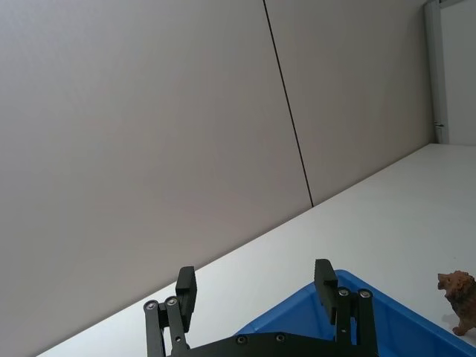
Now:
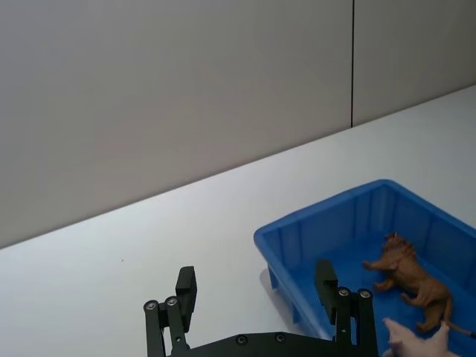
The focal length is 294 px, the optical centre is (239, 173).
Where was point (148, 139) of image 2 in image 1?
[109, 254]
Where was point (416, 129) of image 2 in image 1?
[371, 200]
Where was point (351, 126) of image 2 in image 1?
[312, 205]
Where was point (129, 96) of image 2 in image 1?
[86, 216]
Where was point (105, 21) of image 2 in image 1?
[59, 153]
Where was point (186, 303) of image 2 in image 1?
on the gripper
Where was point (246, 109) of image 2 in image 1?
[205, 208]
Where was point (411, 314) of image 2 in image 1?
out of view
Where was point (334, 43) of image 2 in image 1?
[278, 136]
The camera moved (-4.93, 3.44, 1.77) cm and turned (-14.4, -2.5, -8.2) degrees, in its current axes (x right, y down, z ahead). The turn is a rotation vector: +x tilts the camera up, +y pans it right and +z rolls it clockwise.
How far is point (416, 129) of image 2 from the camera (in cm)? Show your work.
Match in image 1: (371, 200)
Lens distortion: small
With the camera's turn undone = (371, 200) rotated by (14.4, 2.5, 8.2) degrees = (387, 146)
Shift in x = 387 − 416 = -29 px
Pixels from centre = 387 − 239 = 148 px
Depth = (focal length × move right − pixels from centre × move ahead) / shift = (294 × (-4.93) − 148 × 1.77) / (-29) = (-1449.42 − 261.96) / (-29) = -1711.38 / (-29) = 59.0 cm
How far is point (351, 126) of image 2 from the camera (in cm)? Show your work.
Match in image 1: (312, 205)
Lens distortion: small
With the camera's turn undone = (312, 205) rotated by (14.4, 2.5, 8.2) degrees = (326, 142)
Shift in x = 326 − 351 = -25 px
Pixels from centre = 326 − 239 = 87 px
Depth = (focal length × move right − pixels from centre × move ahead) / shift = (294 × (-4.93) − 87 × 1.77) / (-25) = (-1449.42 − 153.99) / (-25) = -1603.41 / (-25) = 64.1 cm
